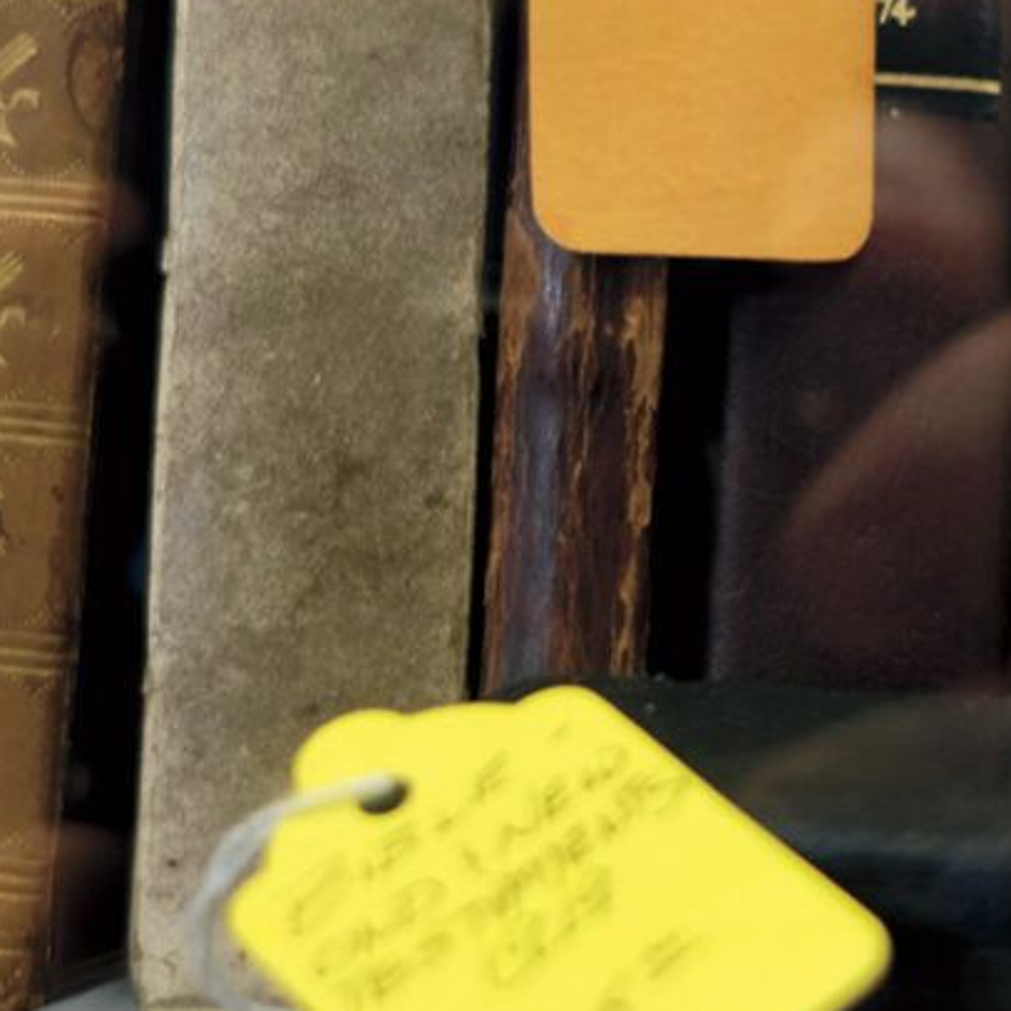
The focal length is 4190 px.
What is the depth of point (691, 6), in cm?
36.3
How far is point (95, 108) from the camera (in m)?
0.379
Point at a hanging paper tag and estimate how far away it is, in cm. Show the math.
Position in the image: (545, 935)
Opposite edges: (264, 868), (848, 1007)
Apparent span = sqrt((848 - 264)^2 + (1007 - 868)^2) = 600 px
Actual span ≈ 4.5 cm
Depth = focal length * actual span / apparent span = 4190 * 4.5 / 600 = 31.4 cm
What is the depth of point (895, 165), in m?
0.369
